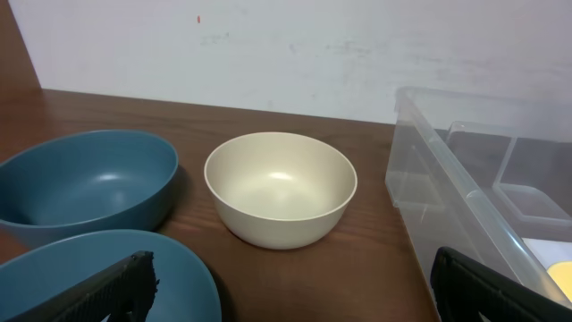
Query: please estimate depth for the surface at [374, 280]
Report lengths in mm.
Result: The camera is 281 mm from the surface at [374, 280].
Query: Depth difference? the surface at [321, 20] vs. the surface at [135, 262]. Report lengths in mm.
Result: By about 424 mm.
Query: From where this photo was taken, how far away is the surface at [92, 20] (mm)?
Result: About 536 mm.
Query: How far does the surface at [135, 262] sit from the surface at [92, 20] (mm)?
Result: The distance is about 623 mm.
Query: Less than 700 mm from the camera: is that where the surface at [247, 159] is?
Result: yep
Query: How far away from the viewer does the surface at [350, 149] sit (mm)?
Result: Maybe 505 mm.
